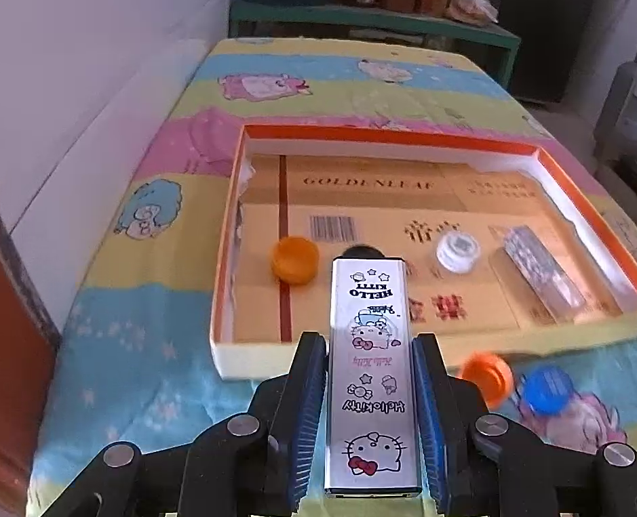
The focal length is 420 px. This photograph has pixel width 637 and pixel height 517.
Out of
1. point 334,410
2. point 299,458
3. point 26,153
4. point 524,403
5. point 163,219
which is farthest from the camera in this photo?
point 163,219

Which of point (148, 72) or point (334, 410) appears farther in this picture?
point (148, 72)

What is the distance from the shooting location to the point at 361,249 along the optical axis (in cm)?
27.0

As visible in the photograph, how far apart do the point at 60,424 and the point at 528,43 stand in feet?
7.821

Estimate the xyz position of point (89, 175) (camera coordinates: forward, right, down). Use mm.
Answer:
(263, -165, -56)

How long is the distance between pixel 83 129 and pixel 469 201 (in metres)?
0.312

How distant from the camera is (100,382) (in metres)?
0.202

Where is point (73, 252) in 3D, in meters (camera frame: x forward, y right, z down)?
(0.243, -0.162, -0.002)

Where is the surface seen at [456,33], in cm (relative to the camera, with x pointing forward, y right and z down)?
(98.0, 36.5, -61.6)

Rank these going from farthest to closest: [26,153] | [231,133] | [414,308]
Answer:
[231,133] → [414,308] → [26,153]

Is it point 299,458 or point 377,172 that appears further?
point 377,172

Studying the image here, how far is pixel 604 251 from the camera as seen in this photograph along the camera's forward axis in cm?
29.1

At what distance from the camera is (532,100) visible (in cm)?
204.8

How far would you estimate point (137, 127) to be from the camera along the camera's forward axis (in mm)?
355

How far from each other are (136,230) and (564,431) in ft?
1.024

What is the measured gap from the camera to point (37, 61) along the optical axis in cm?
17.3

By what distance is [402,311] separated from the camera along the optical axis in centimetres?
12.8

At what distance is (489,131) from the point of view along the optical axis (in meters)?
0.474

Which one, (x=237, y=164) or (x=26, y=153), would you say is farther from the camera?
(x=237, y=164)

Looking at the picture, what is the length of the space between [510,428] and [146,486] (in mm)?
76

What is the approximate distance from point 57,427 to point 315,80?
0.510 metres

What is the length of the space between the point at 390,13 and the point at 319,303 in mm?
1004

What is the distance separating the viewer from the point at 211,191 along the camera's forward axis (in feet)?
1.085
